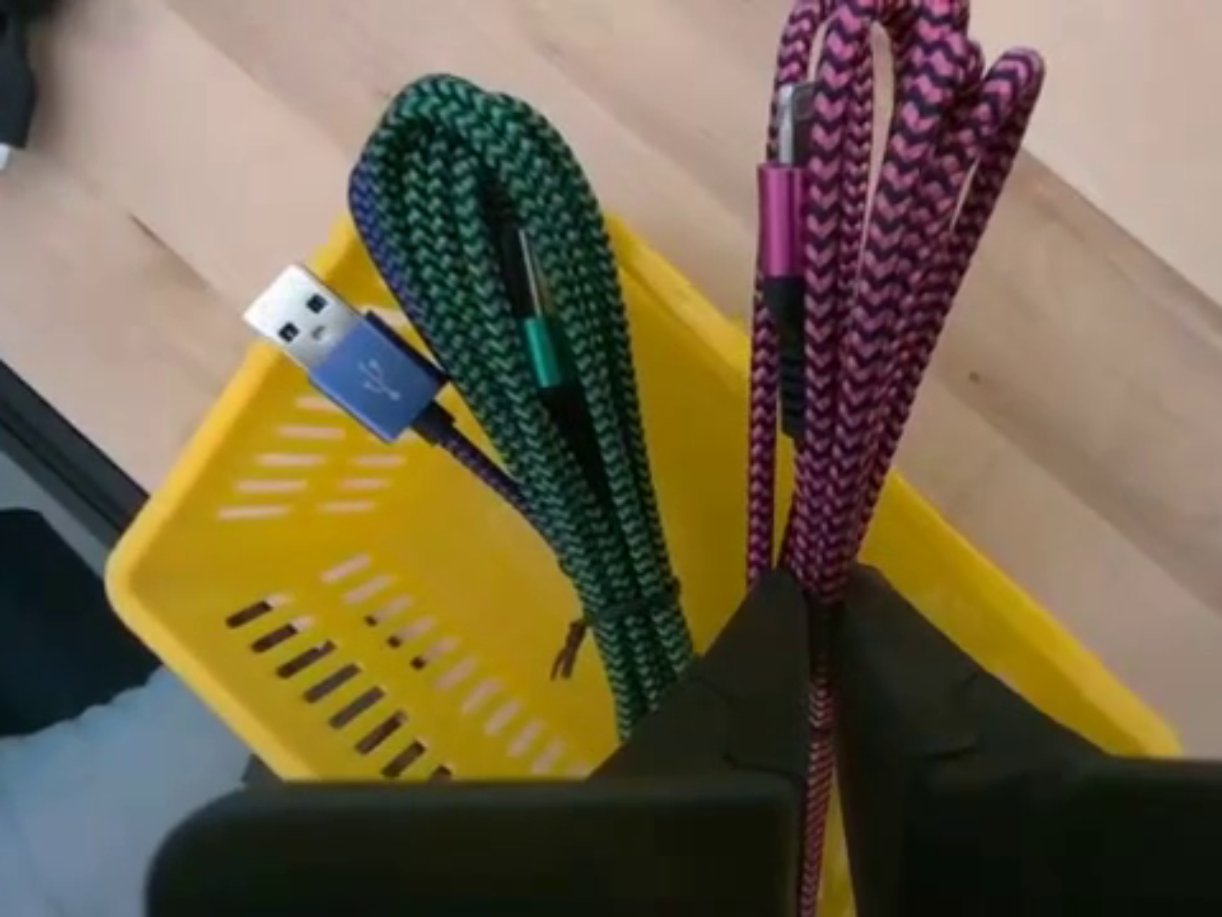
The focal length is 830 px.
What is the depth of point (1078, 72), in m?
0.160
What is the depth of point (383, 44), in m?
0.187
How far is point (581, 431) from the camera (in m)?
0.121
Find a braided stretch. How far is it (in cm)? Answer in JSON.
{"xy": [495, 138], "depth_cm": 10.6}
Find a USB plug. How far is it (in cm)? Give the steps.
Pixel: (375, 378)
Endpoints: (268, 287), (435, 424)
Apparent span = sqrt((435 - 268)^2 + (424 - 287)^2) = 216 px
Real span: about 3.3 cm
Distance = focal length * real span / apparent span = 830 * 3.3 / 216 = 12.7 cm
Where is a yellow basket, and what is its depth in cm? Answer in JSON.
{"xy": [337, 584], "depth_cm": 18.4}
